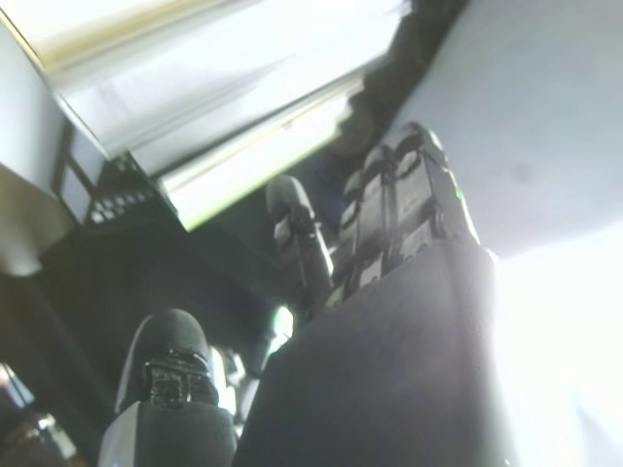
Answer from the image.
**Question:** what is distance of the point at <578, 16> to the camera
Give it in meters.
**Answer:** The camera is 0.187 meters from the point at <578, 16>.

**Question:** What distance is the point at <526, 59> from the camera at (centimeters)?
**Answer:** Roughly 22.5 centimeters.

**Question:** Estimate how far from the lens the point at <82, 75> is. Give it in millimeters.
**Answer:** 93 millimeters or so.

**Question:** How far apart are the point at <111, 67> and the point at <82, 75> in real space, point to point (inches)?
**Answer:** Best guess: 0.3 inches.

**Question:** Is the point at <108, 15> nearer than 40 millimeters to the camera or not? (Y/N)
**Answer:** N

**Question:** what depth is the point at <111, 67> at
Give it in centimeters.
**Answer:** About 9.5 centimeters.

